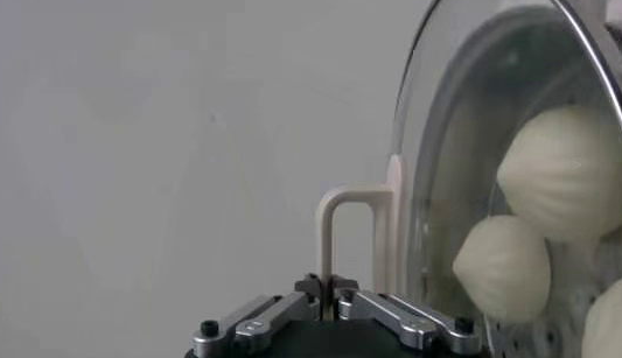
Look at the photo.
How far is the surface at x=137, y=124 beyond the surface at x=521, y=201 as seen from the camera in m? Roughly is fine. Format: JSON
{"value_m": 0.31}
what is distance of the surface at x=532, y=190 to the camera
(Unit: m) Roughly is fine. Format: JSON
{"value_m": 0.21}
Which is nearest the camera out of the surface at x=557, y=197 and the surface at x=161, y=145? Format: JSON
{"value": "surface at x=557, y=197"}
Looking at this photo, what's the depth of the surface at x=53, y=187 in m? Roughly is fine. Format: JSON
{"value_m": 0.53}
